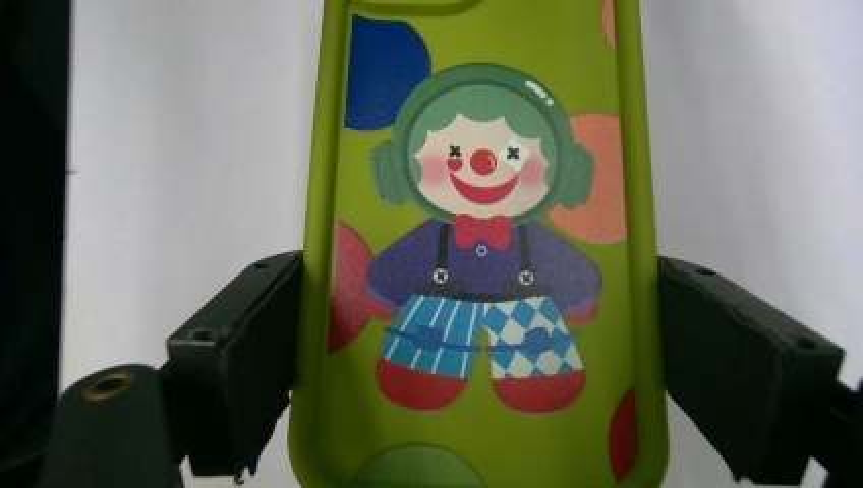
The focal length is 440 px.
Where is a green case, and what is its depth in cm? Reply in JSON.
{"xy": [481, 360], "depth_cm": 7.8}
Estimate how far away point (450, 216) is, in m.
0.08
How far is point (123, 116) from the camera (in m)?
0.17
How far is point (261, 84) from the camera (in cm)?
17.2
